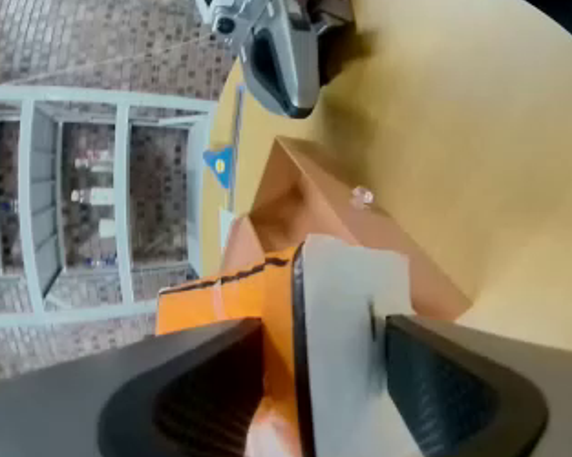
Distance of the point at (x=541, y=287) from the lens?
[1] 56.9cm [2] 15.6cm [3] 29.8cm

2

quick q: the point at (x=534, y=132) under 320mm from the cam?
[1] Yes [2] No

1

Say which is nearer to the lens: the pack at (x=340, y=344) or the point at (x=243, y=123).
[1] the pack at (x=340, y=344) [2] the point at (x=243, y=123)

1

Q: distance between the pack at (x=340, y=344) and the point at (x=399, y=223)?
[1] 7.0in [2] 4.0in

1

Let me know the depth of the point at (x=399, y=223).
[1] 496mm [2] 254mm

2

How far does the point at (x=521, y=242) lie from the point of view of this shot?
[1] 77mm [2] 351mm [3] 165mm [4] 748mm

3

